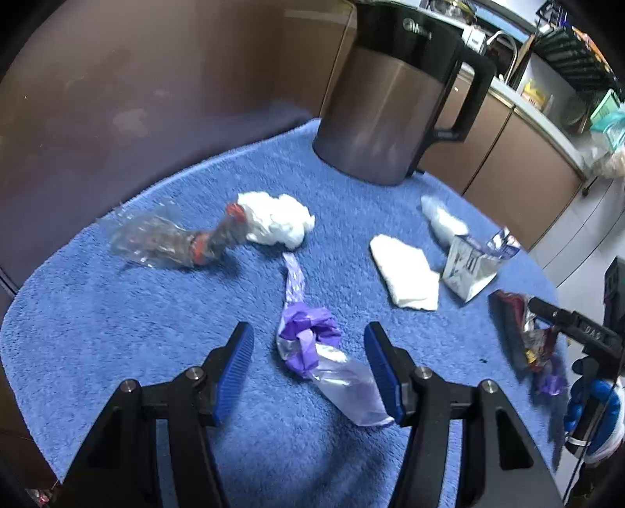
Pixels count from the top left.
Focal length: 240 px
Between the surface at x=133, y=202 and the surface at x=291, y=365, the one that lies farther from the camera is the surface at x=133, y=202.
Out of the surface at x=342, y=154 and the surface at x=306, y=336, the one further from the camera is the surface at x=342, y=154.
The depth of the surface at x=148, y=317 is 127 mm.
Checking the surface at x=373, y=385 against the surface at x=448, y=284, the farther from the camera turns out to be the surface at x=448, y=284.
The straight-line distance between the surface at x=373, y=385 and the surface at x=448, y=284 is 138 mm.
